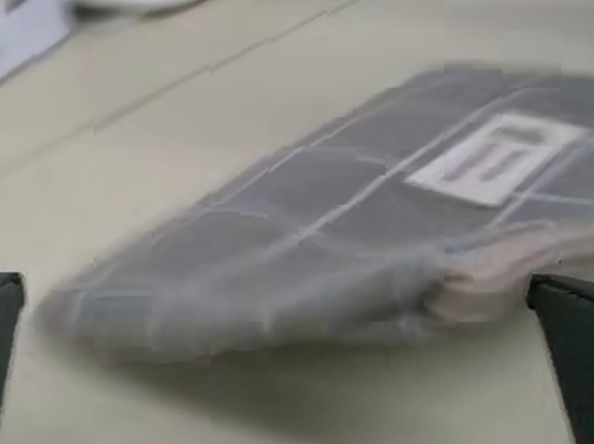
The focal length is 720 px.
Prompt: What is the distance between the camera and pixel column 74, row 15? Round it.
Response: 42 cm

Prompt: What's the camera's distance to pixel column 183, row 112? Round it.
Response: 31 cm

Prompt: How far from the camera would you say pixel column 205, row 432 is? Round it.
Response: 15 cm

